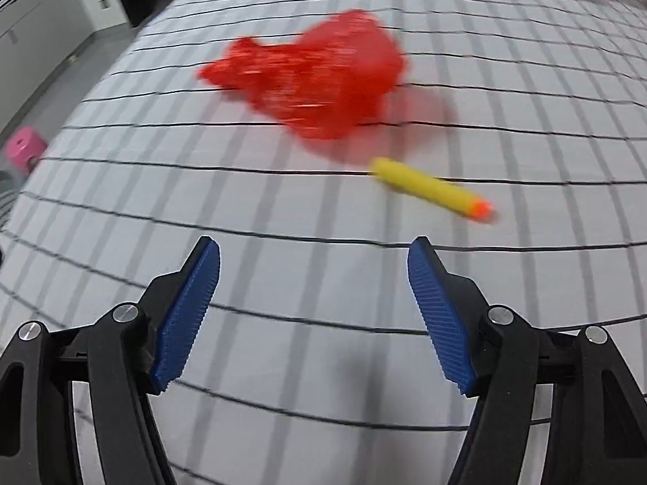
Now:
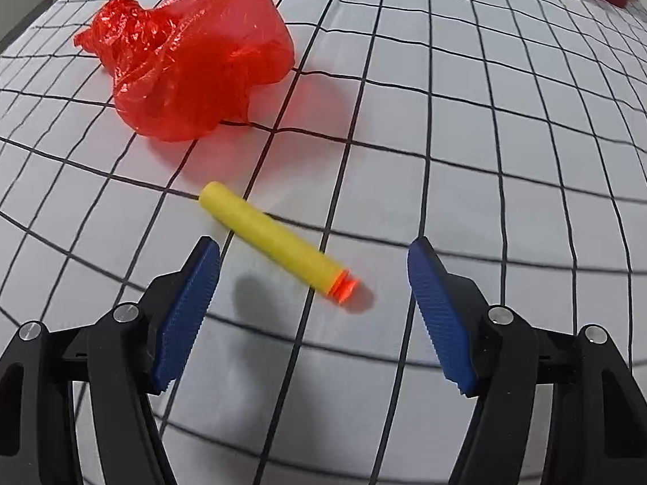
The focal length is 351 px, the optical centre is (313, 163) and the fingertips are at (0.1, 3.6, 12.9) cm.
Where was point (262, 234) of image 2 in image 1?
[429, 188]
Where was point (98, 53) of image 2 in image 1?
[231, 84]
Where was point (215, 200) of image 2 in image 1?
[390, 169]
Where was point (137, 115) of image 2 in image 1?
[311, 118]
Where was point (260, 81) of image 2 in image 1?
[386, 90]
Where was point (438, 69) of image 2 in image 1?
[489, 72]
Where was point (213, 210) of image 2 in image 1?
[389, 177]
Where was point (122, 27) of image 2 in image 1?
[263, 59]
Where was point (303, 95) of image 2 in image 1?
[407, 100]
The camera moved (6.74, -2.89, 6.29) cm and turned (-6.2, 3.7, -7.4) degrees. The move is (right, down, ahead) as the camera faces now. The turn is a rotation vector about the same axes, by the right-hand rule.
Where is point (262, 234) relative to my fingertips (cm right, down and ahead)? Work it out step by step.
Same point in image 1: (429, 188)
Lens distortion: small
With the camera's turn undone = (429, 188) rotated by (6.2, -3.7, 7.4) degrees = (402, 163)
Disparity in x = 402 - 262 = 140 px
Pixels from centre = 402 - 313 = 89 px
Depth = (focal length * move right - pixels from centre * move ahead) / disparity = (351 * 6.74 - 89 * 6.29) / 140 = (2365.74 - 559.81) / 140 = 1805.93 / 140 = 12.9 cm
Right of the camera = (x - centre x) * depth / focal length = (262 - 313) * 12.9 / 351 = -1.9 cm
Down from the camera = (y - centre y) * depth / focal length = (234 - 163) * 12.9 / 351 = 2.6 cm
Offset = (right, down, depth) - fingertips = (-1.9, 2.6, 12.9) - (0.1, 3.6, 12.9) = (-2.0, -1.0, 0.0) cm
Between the fingers? maybe
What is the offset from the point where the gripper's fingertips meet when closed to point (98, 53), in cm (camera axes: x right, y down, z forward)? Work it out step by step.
Same point in image 1: (231, 84)
Lens distortion: too large to triangulate
Depth ≈ 17.7 cm
Right of the camera ≈ -13.1 cm
Down from the camera ≈ -6.7 cm
Offset = (right, down, depth) - fingertips = (-13.1, -6.7, 17.7) - (0.1, 3.6, 12.9) = (-13.2, -10.3, 4.8) cm
Between the fingers? no
